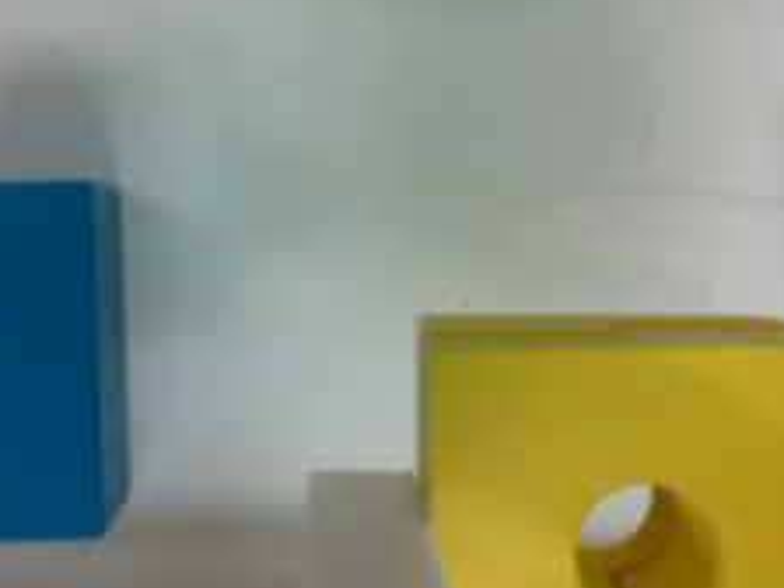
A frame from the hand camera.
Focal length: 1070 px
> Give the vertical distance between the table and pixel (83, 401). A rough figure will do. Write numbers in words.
twenty-nine millimetres
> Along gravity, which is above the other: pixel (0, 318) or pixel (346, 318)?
pixel (0, 318)
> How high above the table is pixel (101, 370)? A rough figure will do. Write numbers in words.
twenty-six millimetres
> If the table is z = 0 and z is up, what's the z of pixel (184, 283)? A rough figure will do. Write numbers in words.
zero millimetres
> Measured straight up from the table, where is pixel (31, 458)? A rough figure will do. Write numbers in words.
twenty-nine millimetres
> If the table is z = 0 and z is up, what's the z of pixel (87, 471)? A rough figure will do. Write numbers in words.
twenty-nine millimetres
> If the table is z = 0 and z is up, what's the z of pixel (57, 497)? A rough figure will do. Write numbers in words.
twenty-nine millimetres
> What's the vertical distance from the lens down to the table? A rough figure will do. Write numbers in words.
two hundred six millimetres
